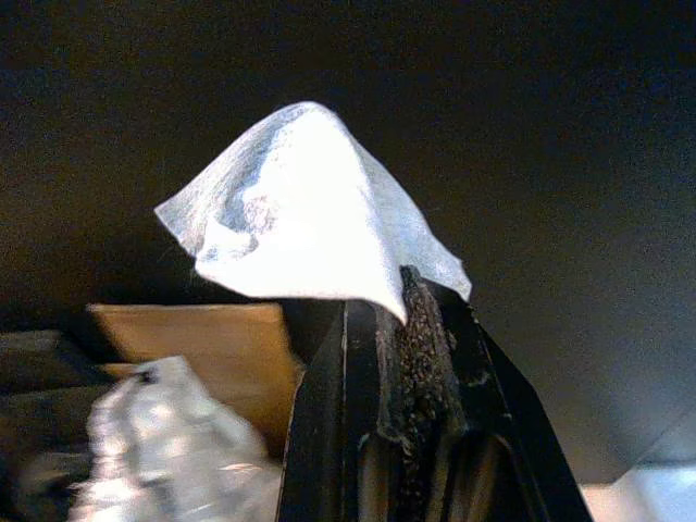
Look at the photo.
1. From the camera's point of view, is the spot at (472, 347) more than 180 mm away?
no
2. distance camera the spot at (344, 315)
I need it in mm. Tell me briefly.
76 mm or so.
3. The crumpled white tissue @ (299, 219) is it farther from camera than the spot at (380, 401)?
yes
